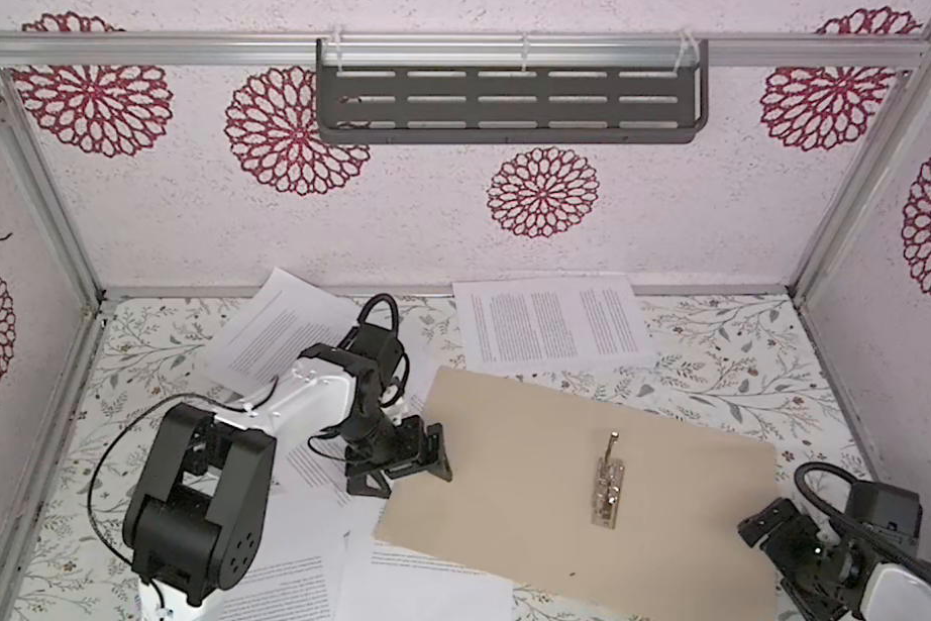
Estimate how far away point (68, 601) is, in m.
0.906
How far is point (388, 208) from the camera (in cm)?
116.1
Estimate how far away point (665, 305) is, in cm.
122.6
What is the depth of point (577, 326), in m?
1.192
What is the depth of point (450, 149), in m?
1.086
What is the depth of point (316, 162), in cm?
110.0
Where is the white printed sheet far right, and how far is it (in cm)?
(579, 325), 119.5 cm
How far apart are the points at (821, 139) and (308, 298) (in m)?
0.804
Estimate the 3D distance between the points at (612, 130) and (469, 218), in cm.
29.2
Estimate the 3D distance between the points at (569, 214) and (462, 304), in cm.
21.9
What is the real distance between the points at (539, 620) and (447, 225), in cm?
61.0
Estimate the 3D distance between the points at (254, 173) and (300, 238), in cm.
13.2
